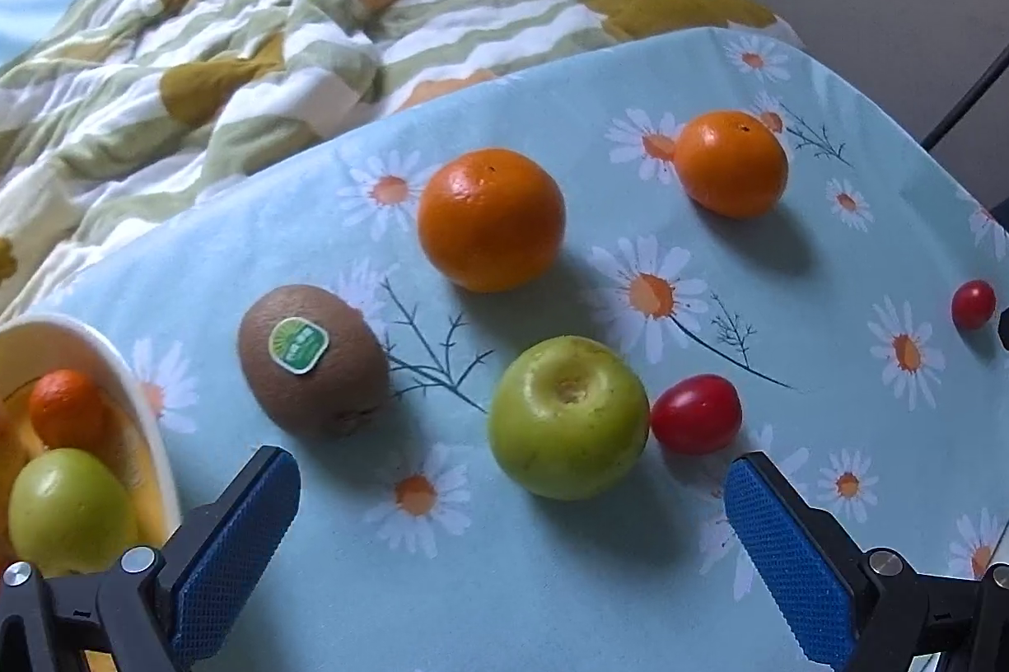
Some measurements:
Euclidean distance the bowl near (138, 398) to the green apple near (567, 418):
14.8 cm
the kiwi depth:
15.6 cm
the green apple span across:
5.1 cm
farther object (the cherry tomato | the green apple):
the cherry tomato
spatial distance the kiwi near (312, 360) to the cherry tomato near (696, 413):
13.3 cm
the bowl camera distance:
14.2 cm
